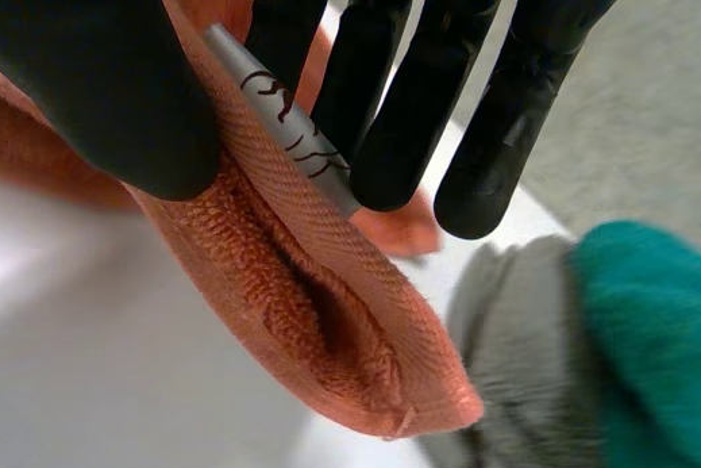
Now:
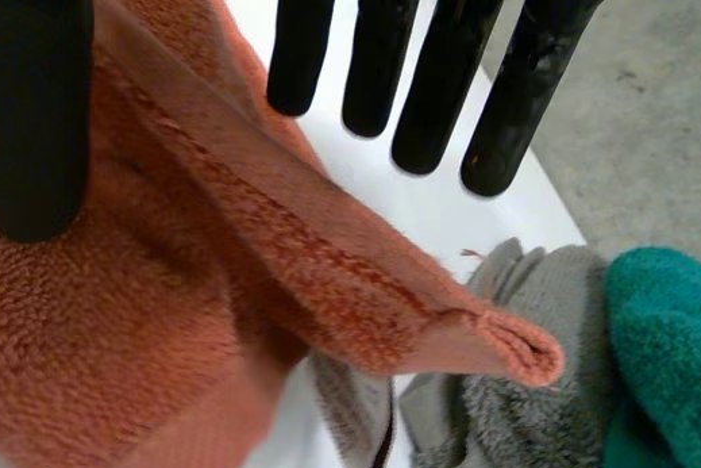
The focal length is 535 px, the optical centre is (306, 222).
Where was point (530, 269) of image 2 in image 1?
[506, 270]
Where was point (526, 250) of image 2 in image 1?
[500, 251]
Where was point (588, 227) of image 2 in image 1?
[557, 208]
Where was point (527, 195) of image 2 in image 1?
hidden
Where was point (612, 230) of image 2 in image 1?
[582, 204]
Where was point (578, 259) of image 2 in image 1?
[547, 249]
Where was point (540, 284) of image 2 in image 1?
[517, 284]
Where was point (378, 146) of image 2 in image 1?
hidden
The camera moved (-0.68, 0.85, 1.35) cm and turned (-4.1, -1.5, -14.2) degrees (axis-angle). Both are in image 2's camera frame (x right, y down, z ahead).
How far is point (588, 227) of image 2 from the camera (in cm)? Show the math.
Match in image 1: (557, 208)
Lens distortion: small
Without the rotation = (557, 208) rotated by (4.1, 1.5, 14.2) degrees = (575, 234)
Shift in x = 575 - 588 = -13 px
Pixels from centre = 575 - 306 = 269 px
Depth = (focal length × move right - pixels from centre × move ahead) / shift = (535 × (-0.68) - 269 × 1.35) / (-13) = (-363.8 - 363.15) / (-13) = -726.95 / (-13) = 55.9 cm
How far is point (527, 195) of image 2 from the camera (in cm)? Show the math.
Match in image 1: hidden, so can't triangulate
Depth ≈ 46.4 cm
